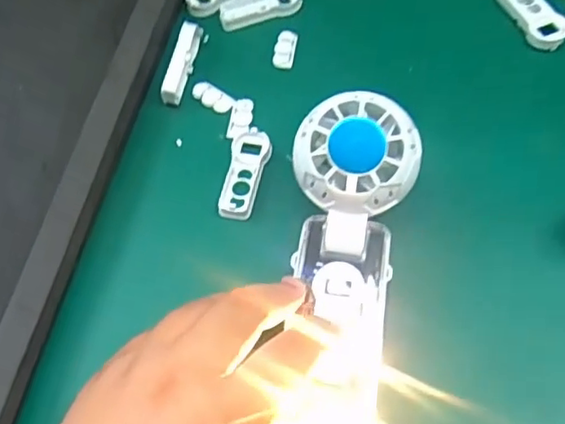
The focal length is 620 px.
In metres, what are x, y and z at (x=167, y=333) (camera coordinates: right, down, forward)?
(-0.047, 0.050, 0.249)

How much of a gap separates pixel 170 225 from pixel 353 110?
0.125 m

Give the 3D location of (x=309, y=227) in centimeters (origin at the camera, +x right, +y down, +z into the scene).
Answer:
(1.4, 0.8, 31.9)

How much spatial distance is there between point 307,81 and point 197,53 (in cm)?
7.8

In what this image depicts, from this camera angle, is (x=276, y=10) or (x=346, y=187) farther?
(x=276, y=10)

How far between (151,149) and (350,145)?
139 millimetres

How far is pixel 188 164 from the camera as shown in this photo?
373mm

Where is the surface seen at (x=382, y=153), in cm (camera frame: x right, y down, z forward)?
(4.8, -2.8, 30.0)

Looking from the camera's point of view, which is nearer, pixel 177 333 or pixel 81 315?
pixel 177 333

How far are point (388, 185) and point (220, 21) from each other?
0.626 feet

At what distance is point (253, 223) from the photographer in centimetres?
35.3

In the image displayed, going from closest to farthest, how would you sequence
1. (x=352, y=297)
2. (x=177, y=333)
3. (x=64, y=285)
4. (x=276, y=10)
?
(x=177, y=333) < (x=352, y=297) < (x=64, y=285) < (x=276, y=10)

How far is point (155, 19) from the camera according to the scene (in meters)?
0.398

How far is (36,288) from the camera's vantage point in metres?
0.313

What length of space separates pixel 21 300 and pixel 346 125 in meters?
0.187

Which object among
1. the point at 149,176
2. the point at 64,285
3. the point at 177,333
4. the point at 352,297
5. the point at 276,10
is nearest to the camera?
the point at 177,333

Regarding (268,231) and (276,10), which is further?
(276,10)

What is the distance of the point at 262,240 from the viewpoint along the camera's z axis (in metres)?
0.349

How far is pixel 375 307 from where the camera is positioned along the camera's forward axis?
11.72 inches

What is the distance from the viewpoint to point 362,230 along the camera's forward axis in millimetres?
315

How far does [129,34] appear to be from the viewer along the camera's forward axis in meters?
0.391

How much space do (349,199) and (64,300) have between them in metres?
0.167

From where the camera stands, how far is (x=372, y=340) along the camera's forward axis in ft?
0.960
